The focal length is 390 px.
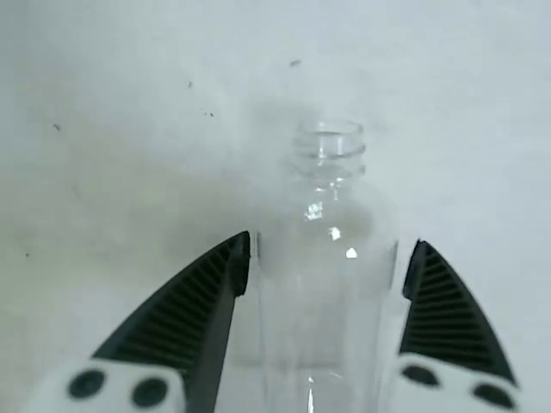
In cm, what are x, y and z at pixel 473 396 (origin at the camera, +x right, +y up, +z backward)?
(3.4, -3.5, -7.1)

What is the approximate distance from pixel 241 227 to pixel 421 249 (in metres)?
0.064

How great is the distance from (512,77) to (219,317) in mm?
118

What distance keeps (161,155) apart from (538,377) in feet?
0.589

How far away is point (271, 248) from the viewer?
145mm

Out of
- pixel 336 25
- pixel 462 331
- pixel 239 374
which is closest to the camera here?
pixel 462 331

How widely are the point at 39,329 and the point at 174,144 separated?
10.3cm

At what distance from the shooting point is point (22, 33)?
0.127 meters

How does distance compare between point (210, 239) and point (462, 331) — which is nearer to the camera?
point (462, 331)

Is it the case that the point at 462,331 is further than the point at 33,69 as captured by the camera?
No

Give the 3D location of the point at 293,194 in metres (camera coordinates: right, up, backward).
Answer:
(0.003, 0.004, -0.140)

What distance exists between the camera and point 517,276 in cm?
14.9

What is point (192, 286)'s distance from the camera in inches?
4.19

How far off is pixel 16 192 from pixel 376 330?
147mm

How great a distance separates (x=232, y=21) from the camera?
12.4cm

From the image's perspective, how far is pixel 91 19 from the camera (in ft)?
0.409

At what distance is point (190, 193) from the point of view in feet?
0.468

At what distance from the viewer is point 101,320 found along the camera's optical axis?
162mm

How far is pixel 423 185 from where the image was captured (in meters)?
0.139

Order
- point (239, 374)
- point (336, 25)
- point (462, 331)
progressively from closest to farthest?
point (462, 331)
point (336, 25)
point (239, 374)

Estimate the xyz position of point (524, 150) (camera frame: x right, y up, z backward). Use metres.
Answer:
(0.082, 0.019, -0.133)

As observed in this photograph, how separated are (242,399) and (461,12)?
0.173 metres
